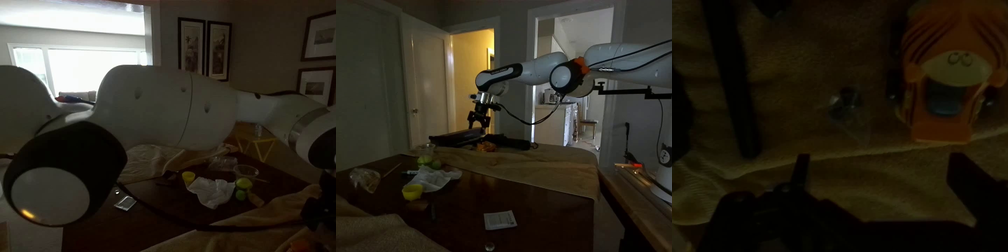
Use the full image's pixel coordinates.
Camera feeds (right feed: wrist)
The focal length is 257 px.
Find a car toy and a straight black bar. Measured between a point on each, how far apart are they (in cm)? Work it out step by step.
Car toy: pixel (951, 80), depth ≈ 18.1 cm
Straight black bar: pixel (731, 80), depth ≈ 25.0 cm
Offset in the image plane ≈ 18.3 cm
Depth offset = 25.0 − 18.1 = 6.9 cm
Total distance = √(offset in the image plane² + depth offset²) = √(18.3² + 6.9²) = 19.6 cm
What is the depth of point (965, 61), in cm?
17.2
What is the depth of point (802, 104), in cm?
26.8
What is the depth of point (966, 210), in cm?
30.1
